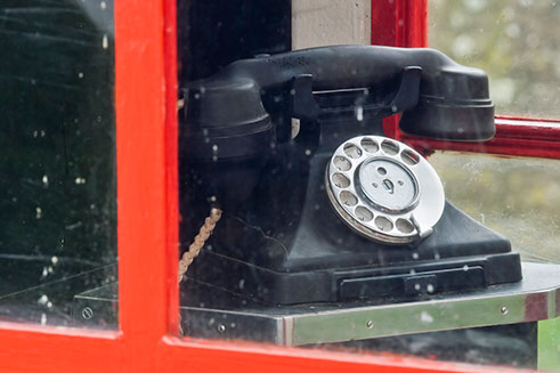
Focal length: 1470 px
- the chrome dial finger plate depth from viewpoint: 88.8 cm.
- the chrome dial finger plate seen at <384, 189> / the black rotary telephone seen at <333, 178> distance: 3.5 cm.
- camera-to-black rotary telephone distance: 87.5 cm.
